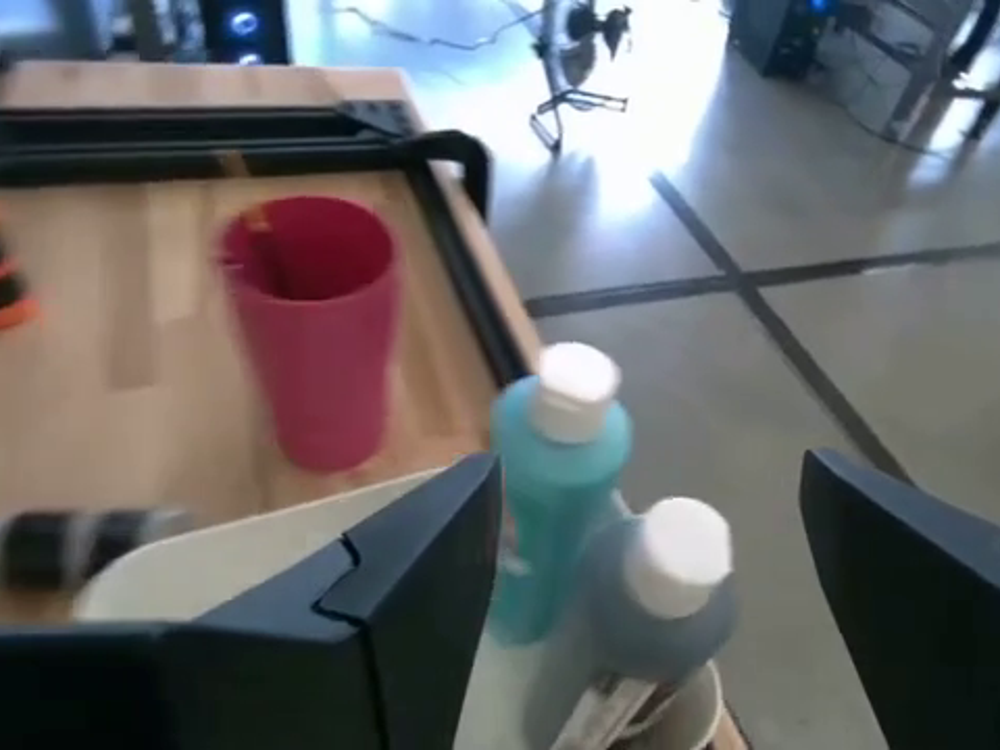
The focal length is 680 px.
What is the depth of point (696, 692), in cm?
24.5
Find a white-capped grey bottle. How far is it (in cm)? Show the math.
Location: (655, 621)
Edge pixels: (577, 609), (709, 659)
Span in pixels = √((709 − 577)² + (659 − 609)²) = 141 px
Real span ≈ 4.1 cm
Distance from the camera = focal length × real span / span in pixels = 680 × 4.1 / 141 = 19.8 cm
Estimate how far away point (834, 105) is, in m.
3.098
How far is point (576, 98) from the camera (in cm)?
236.6
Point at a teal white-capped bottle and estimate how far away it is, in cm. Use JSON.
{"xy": [561, 428], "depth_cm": 22.2}
